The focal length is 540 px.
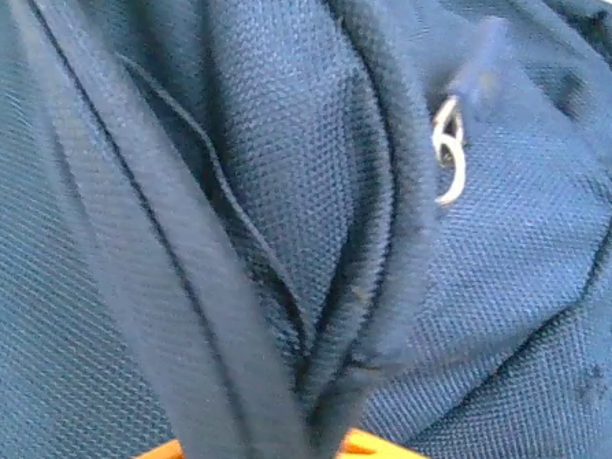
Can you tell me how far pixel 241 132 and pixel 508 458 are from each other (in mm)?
96

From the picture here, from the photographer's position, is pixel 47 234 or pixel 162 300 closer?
pixel 162 300

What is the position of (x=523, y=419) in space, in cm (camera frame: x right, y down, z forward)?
(4.9, 4.3, 12.2)

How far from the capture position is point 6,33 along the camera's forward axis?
5.67 inches

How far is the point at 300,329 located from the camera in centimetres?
7.1

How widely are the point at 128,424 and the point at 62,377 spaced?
0.020 metres

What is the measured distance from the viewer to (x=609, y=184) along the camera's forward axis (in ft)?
0.494

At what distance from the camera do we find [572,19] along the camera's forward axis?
191 millimetres

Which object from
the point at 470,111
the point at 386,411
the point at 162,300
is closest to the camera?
the point at 162,300

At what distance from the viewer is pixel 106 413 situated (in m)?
0.105

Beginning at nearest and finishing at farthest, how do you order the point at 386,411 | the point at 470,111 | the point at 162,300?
the point at 162,300 < the point at 386,411 < the point at 470,111

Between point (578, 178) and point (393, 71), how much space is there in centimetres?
9.1

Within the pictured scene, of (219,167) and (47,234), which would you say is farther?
(47,234)

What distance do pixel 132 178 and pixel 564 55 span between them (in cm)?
15.7

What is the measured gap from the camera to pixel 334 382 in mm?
68

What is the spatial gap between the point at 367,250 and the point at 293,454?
0.028m

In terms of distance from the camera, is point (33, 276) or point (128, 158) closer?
point (128, 158)

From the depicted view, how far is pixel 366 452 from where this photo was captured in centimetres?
7.9

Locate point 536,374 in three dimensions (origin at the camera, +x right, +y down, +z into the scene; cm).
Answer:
(5.3, 3.4, 12.6)

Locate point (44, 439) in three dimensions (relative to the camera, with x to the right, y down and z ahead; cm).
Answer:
(-5.7, 4.5, 10.9)

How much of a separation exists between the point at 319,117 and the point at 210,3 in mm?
23

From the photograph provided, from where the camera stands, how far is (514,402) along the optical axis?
123 millimetres

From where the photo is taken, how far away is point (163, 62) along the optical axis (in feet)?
0.265
